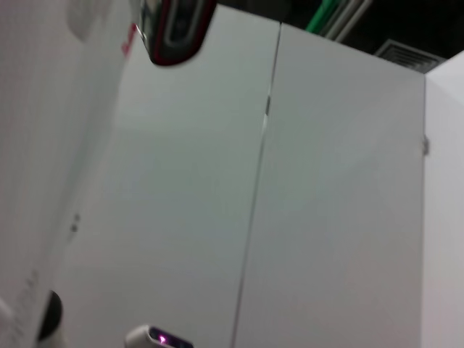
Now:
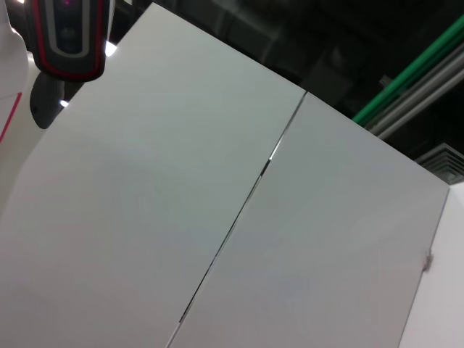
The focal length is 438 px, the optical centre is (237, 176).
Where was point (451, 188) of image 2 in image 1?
[426, 76]
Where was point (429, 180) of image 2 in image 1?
[407, 75]
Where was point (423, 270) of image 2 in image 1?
[424, 155]
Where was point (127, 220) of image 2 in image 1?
[167, 186]
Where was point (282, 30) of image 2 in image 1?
out of view
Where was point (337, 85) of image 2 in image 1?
[275, 11]
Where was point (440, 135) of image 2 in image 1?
[382, 33]
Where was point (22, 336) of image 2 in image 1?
[117, 309]
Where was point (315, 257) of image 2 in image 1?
[334, 170]
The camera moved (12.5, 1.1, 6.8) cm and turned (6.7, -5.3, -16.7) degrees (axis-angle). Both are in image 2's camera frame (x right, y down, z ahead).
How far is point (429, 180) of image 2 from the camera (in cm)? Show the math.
Match in image 1: (407, 75)
Lens distortion: small
Corrected for the turn = (407, 75) rotated by (-6.7, 5.3, 16.7) degrees = (468, 184)
Parallax in x = 468 - 429 = 39 px
Pixels from centre = 468 - 237 = 231 px
Depth = (focal length * move right - pixels from centre * move ahead) / parallax = (438 * 12.5 - 231 * 6.8) / 39 = (5475 - 1570.8) / 39 = 3904.2 / 39 = 100.1 cm
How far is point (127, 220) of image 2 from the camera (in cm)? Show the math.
Match in image 1: (167, 186)
Lens distortion: small
Corrected for the turn = (167, 186) rotated by (-6.7, 5.3, 16.7) degrees = (200, 222)
Parallax in x = 200 - 127 = 73 px
Pixels from centre = 200 - 237 = -37 px
Depth = (focal length * move right - pixels from centre * move ahead) / parallax = (438 * 12.5 - (-37) * 6.8) / 73 = (5475 - (-251.6)) / 73 = 5726.6 / 73 = 78.4 cm
